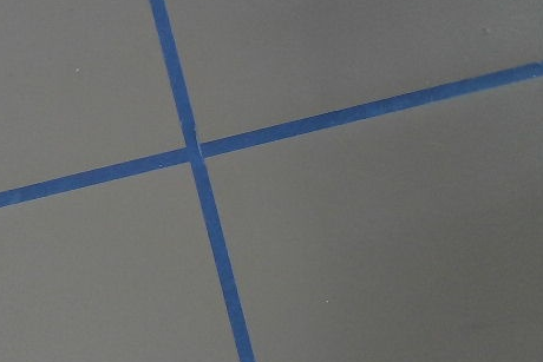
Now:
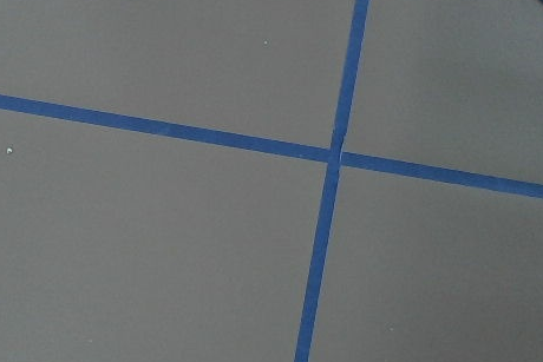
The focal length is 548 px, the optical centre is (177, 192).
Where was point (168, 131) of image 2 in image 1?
[19, 197]
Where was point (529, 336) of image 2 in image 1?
[469, 249]
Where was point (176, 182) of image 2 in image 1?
[48, 244]
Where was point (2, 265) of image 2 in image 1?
out of view
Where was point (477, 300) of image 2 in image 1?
[400, 234]
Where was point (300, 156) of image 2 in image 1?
[160, 166]
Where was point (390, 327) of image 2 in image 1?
[324, 299]
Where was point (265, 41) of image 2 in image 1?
[77, 69]
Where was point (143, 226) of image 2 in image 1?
[34, 303]
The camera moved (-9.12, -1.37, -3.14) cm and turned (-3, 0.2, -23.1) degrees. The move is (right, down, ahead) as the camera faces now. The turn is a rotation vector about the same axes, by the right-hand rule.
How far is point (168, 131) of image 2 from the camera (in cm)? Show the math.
In image 1: (19, 197)
Lens distortion: small
Corrected for the turn = (19, 197) rotated by (3, -0.2, 23.1) degrees = (33, 106)
Disparity in x = 33 − 168 = -135 px
Pixels from centre = 33 − 177 = -144 px
Depth = (focal length × move right − pixels from centre × move ahead) ÷ disparity = (548 × (-9.12) − (-144) × (-3.14)) ÷ (-135) = (-4997.76 − 452.16) ÷ (-135) = -5449.92 ÷ (-135) = 40.4 cm
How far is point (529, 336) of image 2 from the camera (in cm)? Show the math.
In image 1: (469, 249)
Lens distortion: small
Corrected for the turn = (469, 249) rotated by (3, -0.2, 23.1) degrees = (424, 329)
Disparity in x = 424 − 529 = -105 px
Pixels from centre = 424 − 177 = 247 px
Depth = (focal length × move right − pixels from centre × move ahead) ÷ disparity = (548 × (-9.12) − 247 × (-3.14)) ÷ (-105) = (-4997.76 − (-775.58)) ÷ (-105) = -4222.18 ÷ (-105) = 40.2 cm
